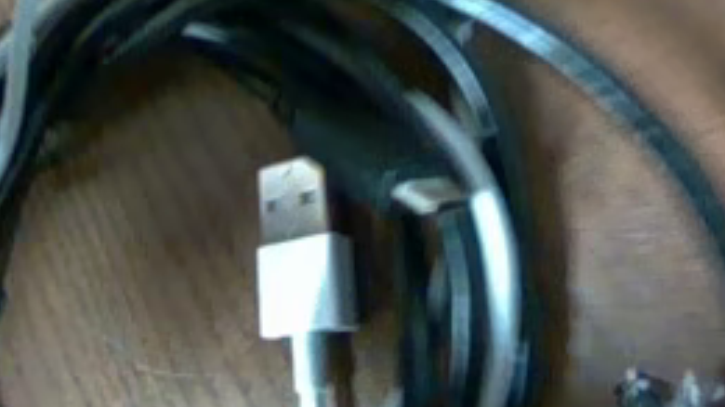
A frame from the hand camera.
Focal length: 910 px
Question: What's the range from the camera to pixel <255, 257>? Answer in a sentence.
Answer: Relative to the camera, pixel <255, 257> sits at a depth of 13.9 centimetres.

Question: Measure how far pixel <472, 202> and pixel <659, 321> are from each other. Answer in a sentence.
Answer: From pixel <472, 202> to pixel <659, 321> it is 2.6 centimetres.

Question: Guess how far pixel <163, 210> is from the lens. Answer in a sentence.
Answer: From where the picture was taken, pixel <163, 210> is about 14.8 centimetres away.

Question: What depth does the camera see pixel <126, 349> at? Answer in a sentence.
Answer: The estimated depth of pixel <126, 349> from the camera is 14.6 centimetres.

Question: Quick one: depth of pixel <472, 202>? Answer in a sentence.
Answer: Relative to the camera, pixel <472, 202> sits at a depth of 11.8 centimetres.

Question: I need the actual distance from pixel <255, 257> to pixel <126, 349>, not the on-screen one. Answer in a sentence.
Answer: A string stretched from pixel <255, 257> to pixel <126, 349> would measure 2.8 centimetres.

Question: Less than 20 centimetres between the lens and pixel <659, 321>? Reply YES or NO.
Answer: YES

